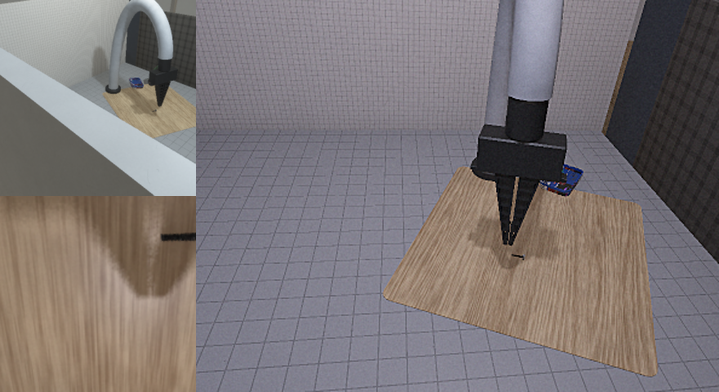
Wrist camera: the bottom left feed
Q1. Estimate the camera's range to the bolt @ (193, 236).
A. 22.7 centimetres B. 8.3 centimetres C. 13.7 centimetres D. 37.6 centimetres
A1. C

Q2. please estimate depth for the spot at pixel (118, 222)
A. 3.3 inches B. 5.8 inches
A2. B

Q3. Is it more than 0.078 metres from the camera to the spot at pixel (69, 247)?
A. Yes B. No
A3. A

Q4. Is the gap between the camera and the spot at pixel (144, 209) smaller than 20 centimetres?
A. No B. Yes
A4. B

